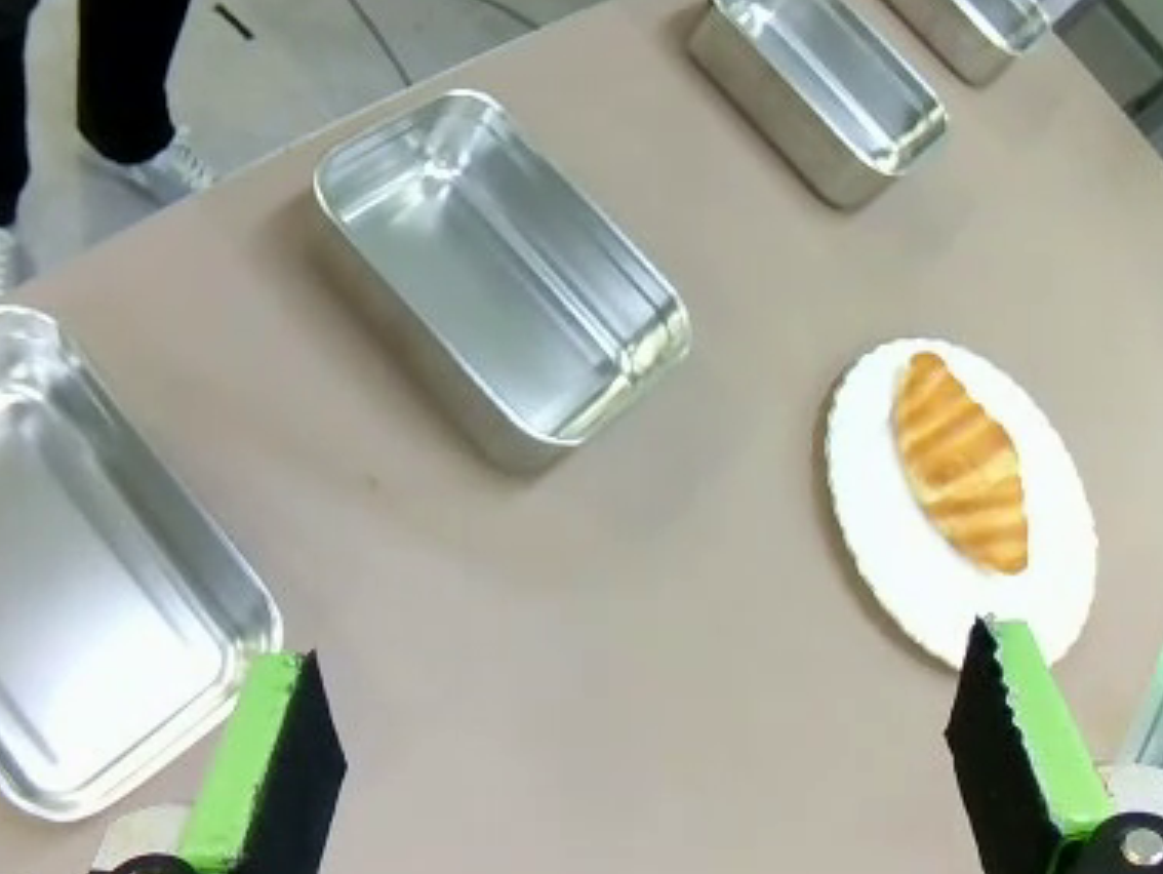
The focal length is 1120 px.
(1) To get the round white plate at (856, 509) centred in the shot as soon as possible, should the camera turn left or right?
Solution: right
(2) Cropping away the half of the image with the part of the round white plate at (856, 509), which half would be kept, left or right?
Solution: left
